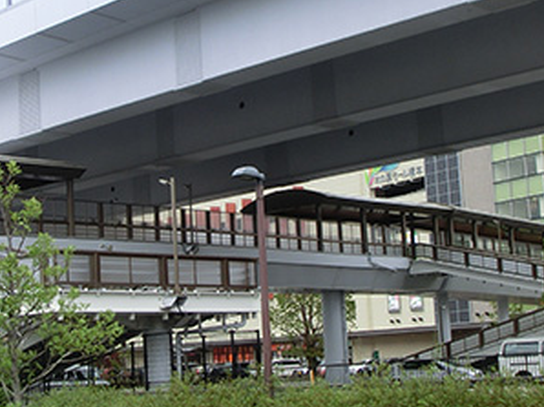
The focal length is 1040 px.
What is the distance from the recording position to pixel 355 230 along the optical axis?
6164cm

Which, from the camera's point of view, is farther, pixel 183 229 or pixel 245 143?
pixel 183 229

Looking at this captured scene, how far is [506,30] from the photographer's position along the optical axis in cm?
2183

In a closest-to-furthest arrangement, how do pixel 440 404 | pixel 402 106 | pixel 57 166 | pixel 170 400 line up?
pixel 440 404
pixel 170 400
pixel 402 106
pixel 57 166

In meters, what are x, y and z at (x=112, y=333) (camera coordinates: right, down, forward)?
(-1.50, 1.22, 9.72)

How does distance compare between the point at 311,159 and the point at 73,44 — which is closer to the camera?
the point at 73,44

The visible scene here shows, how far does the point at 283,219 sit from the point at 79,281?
28199 mm

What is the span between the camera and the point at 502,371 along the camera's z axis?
16.7 meters

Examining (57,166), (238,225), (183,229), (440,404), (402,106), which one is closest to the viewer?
(440,404)

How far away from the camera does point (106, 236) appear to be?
41.7 m

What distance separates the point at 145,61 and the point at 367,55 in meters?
5.23

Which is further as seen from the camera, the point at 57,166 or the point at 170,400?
the point at 57,166

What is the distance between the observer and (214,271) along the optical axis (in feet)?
102

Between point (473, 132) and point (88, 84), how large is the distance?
402 inches

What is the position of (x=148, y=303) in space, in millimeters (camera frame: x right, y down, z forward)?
(-3401, 2770, 28594)

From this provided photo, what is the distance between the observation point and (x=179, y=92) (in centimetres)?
2408

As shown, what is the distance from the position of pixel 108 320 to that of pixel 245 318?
78.4 ft

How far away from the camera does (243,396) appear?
1794 centimetres

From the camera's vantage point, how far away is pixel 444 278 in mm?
52090

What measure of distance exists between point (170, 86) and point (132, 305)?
23.2 ft

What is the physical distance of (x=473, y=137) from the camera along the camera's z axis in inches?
1105

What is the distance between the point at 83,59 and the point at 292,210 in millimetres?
23351

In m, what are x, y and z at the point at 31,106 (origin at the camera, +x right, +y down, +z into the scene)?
(-6.43, -2.59, 27.63)
